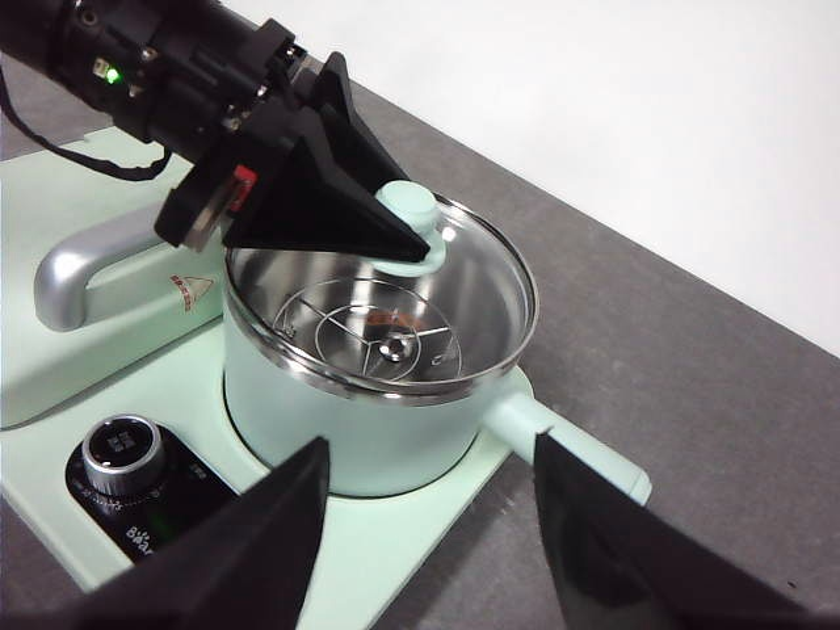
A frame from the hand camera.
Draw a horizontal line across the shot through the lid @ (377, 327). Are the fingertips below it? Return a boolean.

True

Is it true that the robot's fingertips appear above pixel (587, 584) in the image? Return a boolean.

True

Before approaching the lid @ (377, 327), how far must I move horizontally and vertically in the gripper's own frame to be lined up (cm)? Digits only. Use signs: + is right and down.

[-3.2, 6.4]

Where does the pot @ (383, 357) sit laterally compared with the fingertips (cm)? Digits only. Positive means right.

-2.8

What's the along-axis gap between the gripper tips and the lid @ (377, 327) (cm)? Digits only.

22.4

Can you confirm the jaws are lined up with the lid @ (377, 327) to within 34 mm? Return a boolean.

False

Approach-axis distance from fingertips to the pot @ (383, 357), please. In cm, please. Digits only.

20.5

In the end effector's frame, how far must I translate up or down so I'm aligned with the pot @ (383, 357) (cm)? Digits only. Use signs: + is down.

7.6

